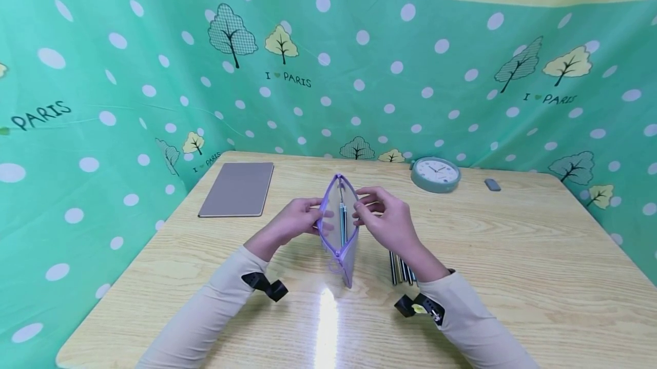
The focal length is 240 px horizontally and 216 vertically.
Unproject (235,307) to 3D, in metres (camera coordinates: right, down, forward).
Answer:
(-0.136, 0.189, 0.333)

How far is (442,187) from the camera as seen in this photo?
24.53 inches

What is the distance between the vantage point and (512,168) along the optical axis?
0.697 metres

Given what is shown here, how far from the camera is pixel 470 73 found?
0.500 meters

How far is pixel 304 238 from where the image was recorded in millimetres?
524

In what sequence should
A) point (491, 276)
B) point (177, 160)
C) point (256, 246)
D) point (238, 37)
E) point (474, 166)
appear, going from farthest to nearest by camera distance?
point (474, 166), point (177, 160), point (238, 37), point (491, 276), point (256, 246)

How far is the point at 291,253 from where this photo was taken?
491 mm

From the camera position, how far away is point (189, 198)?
599mm

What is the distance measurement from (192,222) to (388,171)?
1.724 ft

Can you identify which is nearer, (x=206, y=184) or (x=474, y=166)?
(x=206, y=184)

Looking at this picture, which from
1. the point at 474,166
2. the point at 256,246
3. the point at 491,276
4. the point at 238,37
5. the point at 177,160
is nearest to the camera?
the point at 256,246

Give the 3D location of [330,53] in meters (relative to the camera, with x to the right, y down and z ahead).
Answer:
(-0.004, -0.306, 0.505)

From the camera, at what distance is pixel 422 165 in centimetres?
66.9

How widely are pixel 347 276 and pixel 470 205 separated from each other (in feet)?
1.263

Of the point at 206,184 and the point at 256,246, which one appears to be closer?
the point at 256,246

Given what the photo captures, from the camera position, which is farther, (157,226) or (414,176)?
(414,176)

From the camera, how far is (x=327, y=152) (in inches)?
28.81

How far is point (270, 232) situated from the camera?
0.364m

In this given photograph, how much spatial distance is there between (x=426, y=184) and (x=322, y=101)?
0.354m

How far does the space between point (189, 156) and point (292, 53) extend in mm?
416

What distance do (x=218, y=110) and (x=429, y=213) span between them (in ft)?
2.079

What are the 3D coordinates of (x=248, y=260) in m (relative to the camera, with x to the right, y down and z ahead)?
(-0.121, 0.121, 0.344)

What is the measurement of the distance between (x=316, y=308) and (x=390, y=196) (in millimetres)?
249
